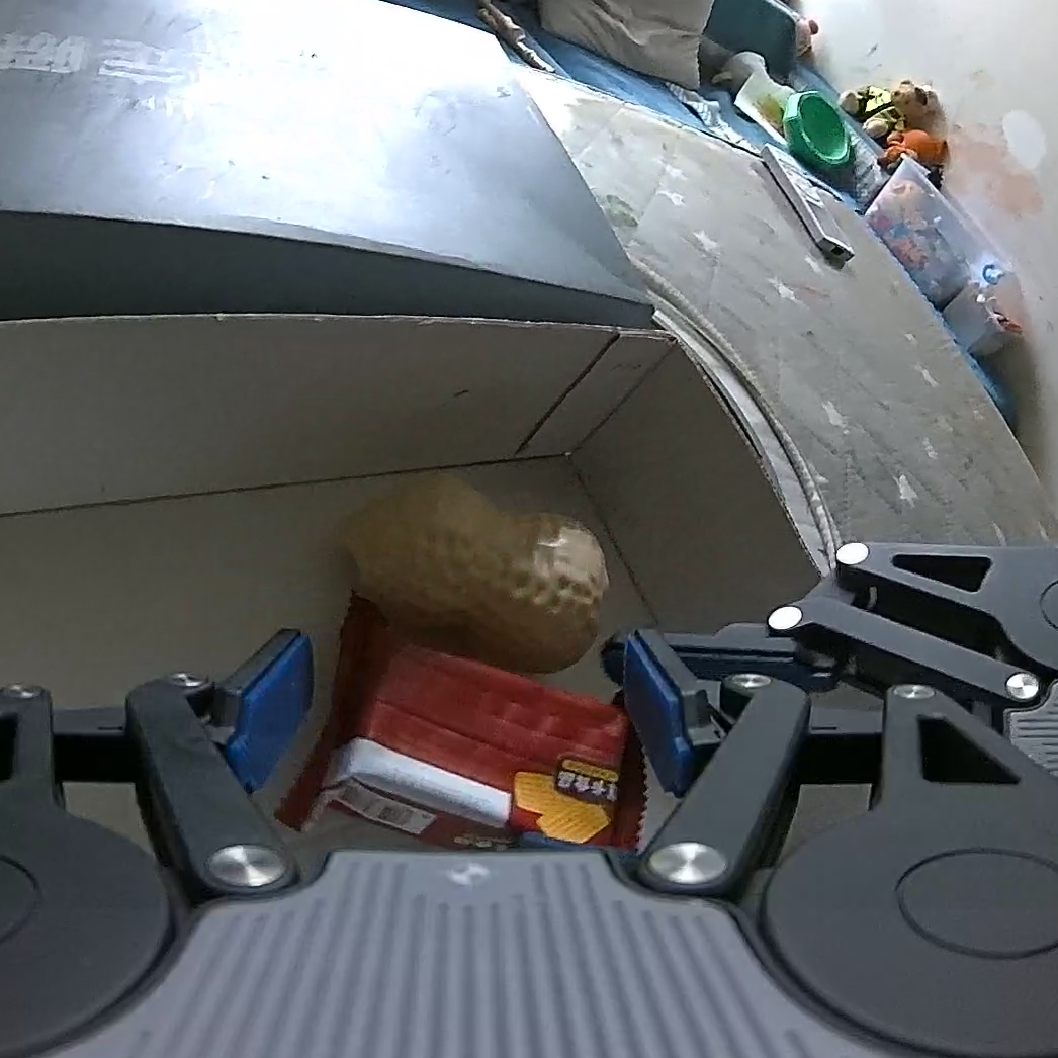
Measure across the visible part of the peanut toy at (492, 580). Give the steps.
Physical span ≈ 7.1 cm
Edge pixels: (345, 526), (598, 620)
Span in the image = √((598 - 345)² + (620 - 526)²) = 270 px
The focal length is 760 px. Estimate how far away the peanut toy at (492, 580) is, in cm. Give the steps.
Distance from the camera = focal length · physical span / span in the image = 760 · 7.1 / 270 = 20.0 cm
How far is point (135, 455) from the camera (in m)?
0.175
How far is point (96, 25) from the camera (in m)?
0.195
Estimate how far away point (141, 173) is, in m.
0.163
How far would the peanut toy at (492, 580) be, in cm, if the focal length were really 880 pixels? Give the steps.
Distance from the camera = focal length · physical span / span in the image = 880 · 7.1 / 270 = 23.1 cm
